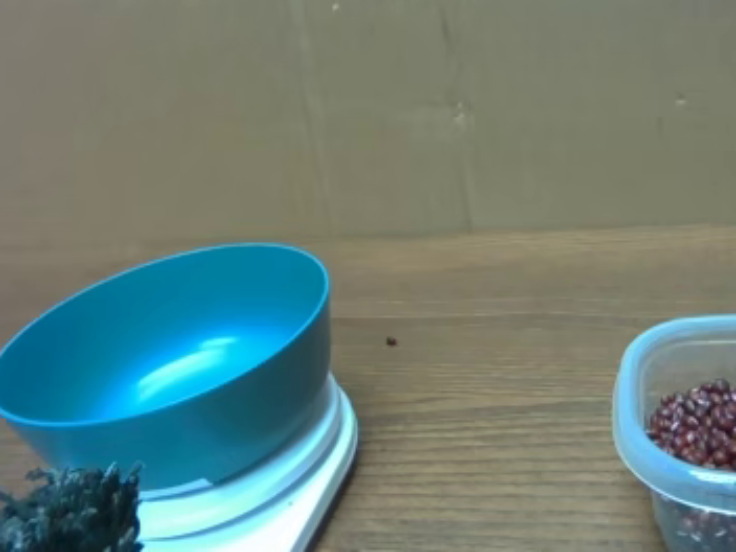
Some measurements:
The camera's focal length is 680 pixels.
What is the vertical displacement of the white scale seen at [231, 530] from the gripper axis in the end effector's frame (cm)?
down 17.5cm
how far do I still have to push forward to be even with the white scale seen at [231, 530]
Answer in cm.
about 16.0cm
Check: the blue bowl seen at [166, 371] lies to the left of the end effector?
yes
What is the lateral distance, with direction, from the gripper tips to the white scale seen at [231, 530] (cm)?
left 11.2cm
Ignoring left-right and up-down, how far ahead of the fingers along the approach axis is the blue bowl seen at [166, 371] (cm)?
about 26.7cm
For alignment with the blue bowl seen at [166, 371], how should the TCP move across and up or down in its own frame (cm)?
left 18.4cm, down 16.0cm
